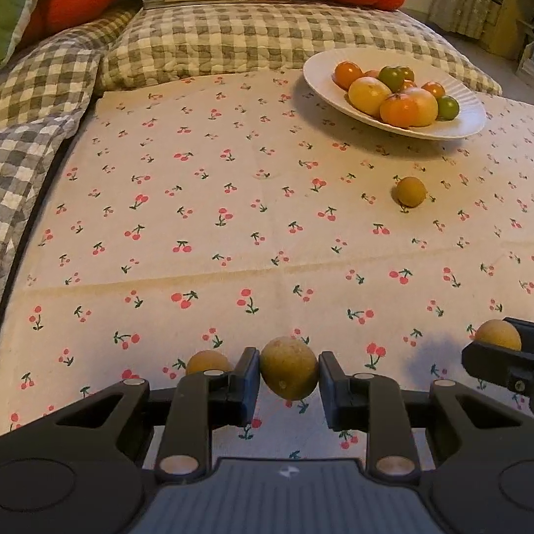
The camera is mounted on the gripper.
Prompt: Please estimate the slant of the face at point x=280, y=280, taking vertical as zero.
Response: Roughly 90 degrees.

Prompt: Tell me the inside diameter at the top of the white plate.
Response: Roughly 7.6 in.

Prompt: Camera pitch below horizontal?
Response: Roughly 54 degrees.

